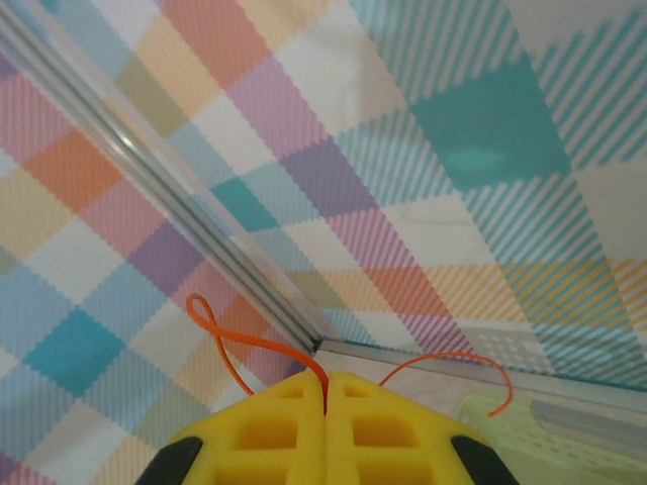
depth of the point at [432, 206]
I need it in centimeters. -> The point at [432, 206] sits about 36.2 centimeters away.
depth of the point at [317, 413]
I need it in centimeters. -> The point at [317, 413] sits about 7.1 centimeters away.
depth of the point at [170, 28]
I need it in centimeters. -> The point at [170, 28] sits about 37.2 centimeters away.
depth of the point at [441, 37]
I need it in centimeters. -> The point at [441, 37] sits about 25.1 centimeters away.
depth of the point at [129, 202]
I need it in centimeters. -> The point at [129, 202] sits about 58.3 centimeters away.
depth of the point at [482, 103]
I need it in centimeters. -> The point at [482, 103] sits about 26.8 centimeters away.
